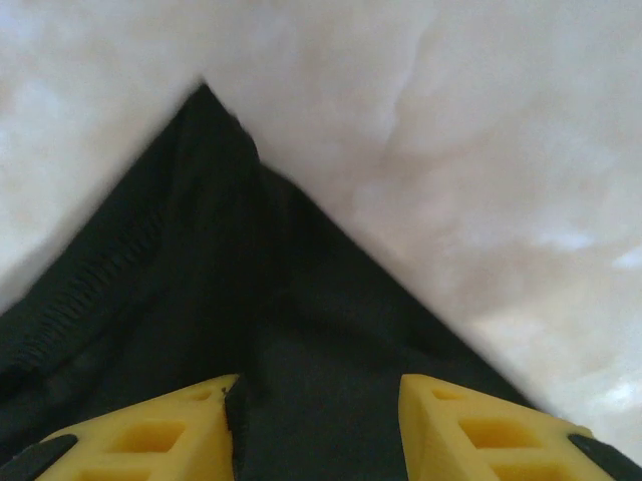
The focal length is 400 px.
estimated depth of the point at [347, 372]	10.8 cm
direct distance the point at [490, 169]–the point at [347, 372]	6.5 cm
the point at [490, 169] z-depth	9.9 cm
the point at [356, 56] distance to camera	9.5 cm
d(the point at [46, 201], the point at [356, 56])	8.8 cm
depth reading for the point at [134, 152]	10.0 cm
